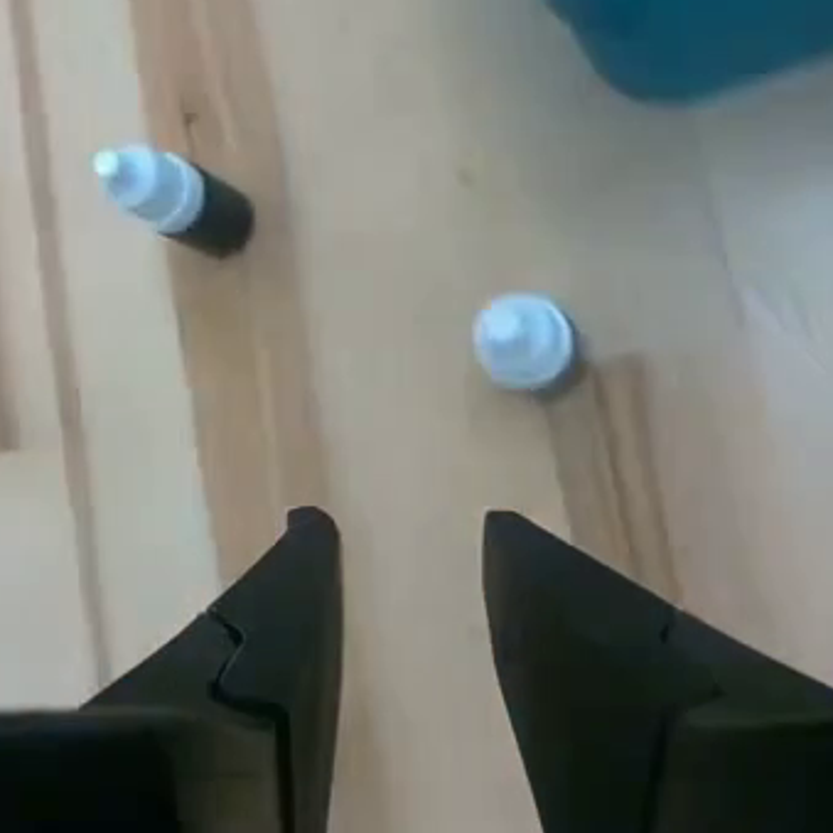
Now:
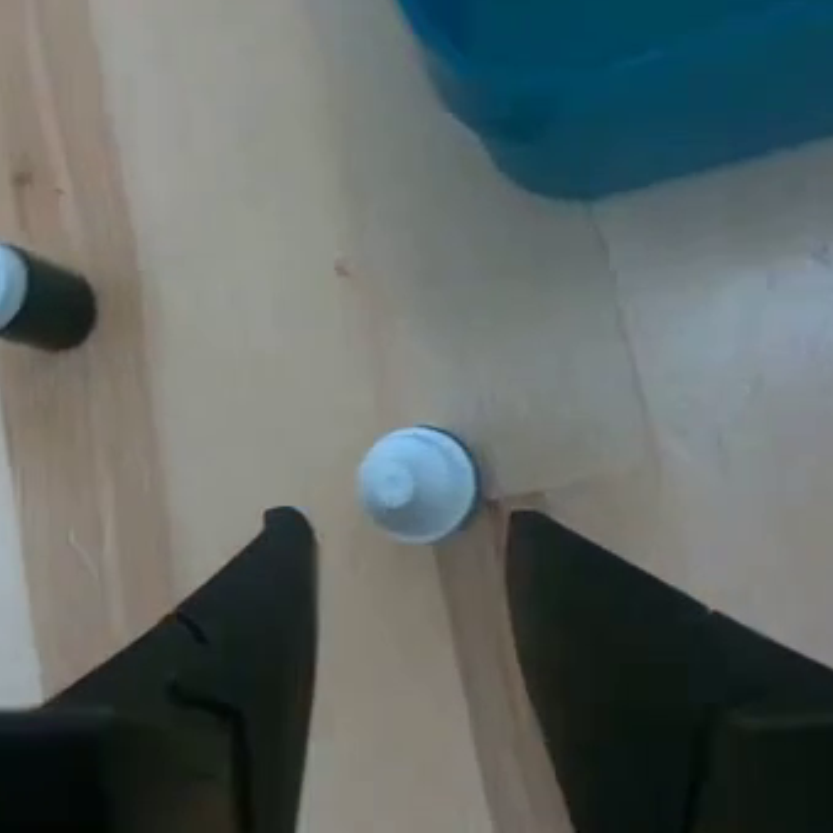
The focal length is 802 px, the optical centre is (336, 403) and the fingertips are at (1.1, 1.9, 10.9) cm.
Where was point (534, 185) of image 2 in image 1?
[632, 92]
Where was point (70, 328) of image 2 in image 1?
[233, 235]
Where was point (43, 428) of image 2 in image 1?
[209, 320]
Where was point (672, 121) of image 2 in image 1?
[750, 20]
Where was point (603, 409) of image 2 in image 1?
[693, 290]
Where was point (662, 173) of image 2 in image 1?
[749, 78]
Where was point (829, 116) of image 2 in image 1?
out of view
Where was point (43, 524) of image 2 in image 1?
[211, 401]
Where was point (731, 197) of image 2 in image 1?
[816, 97]
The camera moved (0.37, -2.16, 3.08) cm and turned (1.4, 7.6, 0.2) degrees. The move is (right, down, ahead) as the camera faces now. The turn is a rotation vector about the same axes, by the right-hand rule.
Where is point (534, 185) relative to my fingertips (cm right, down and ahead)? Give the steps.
In image 1: (632, 92)
Lens distortion: small
Without the rotation = (632, 92) rotated by (-1.4, -7.6, -0.2) degrees = (513, 125)
Disparity in y = 125 - 185 = -60 px
Pixels from centre = 125 - 403 = -278 px
Depth = (focal length · move down - pixels from centre · move ahead) / disparity = (802 · (-2.16) - (-278) · 3.08) / (-60) = (-1732.32 - (-856.24)) / (-60) = -876.08 / (-60) = 14.6 cm
Right of the camera = (x - centre x) · depth / focal length = (534 - 336) · 14.6 / 802 = 3.6 cm
Down from the camera = (y - centre y) · depth / focal length = (185 - 403) · 14.6 / 802 = -4.0 cm
Offset = (right, down, depth) - fingertips = (3.6, -4.0, 14.6) - (1.1, 1.9, 10.9) = (2.5, -5.9, 3.7) cm
If I closed now, would that point be between the fingertips? no
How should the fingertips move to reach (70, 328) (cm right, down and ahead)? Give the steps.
In image 1: (233, 235)
Lens distortion: small
Without the rotation = (233, 235) rotated by (-1.4, -7.6, -0.2) degrees = (123, 252)
Disparity in y = 252 - 328 = -76 px
Pixels from centre = 252 - 403 = -151 px
Depth = (focal length · move down - pixels from centre · move ahead) / disparity = (802 · (-2.16) - (-151) · 3.08) / (-76) = (-1732.32 - (-465.08)) / (-76) = -1267.24 / (-76) = 16.7 cm
Right of the camera = (x - centre x) · depth / focal length = (70 - 336) · 16.7 / 802 = -5.5 cm
Down from the camera = (y - centre y) · depth / focal length = (328 - 403) · 16.7 / 802 = -1.6 cm
Offset = (right, down, depth) - fingertips = (-5.5, -1.6, 16.7) - (1.1, 1.9, 10.9) = (-6.6, -3.5, 5.8) cm
If I closed now, would that point be between the fingertips? no
